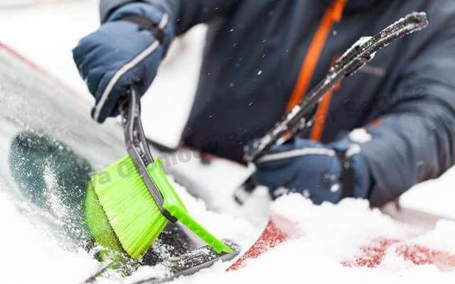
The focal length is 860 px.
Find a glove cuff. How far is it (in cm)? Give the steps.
Location: (353, 170)
Endpoints: (345, 140), (360, 198)
Apparent size = sqrt((360 - 345)^2 + (198 - 140)^2) = 60 px
Actual size: about 10.3 cm
Depth = focal length * actual size / apparent size = 860 * 10.3 / 60 = 147.6 cm
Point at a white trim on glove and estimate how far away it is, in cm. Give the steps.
Location: (127, 69)
Endpoints: (93, 117), (168, 15)
Apparent size = sqrt((168 - 93)^2 + (117 - 15)^2) = 127 px
Actual size: about 20.2 cm
Depth = focal length * actual size / apparent size = 860 * 20.2 / 127 = 136.8 cm
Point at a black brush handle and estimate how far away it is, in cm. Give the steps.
Location: (140, 146)
Endpoints: (130, 86), (171, 221)
Apparent size = sqrt((171 - 130)^2 + (221 - 86)^2) = 141 px
Actual size: about 20.1 cm
Depth = focal length * actual size / apparent size = 860 * 20.1 / 141 = 122.6 cm
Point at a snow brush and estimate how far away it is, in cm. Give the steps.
Location: (136, 197)
Endpoints: (131, 87), (148, 249)
Apparent size = sqrt((148 - 131)^2 + (249 - 87)^2) = 163 px
Actual size: about 21.8 cm
Depth = focal length * actual size / apparent size = 860 * 21.8 / 163 = 115.0 cm
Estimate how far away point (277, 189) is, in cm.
147.7
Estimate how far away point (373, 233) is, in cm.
127.6
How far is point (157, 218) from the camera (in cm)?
110.2
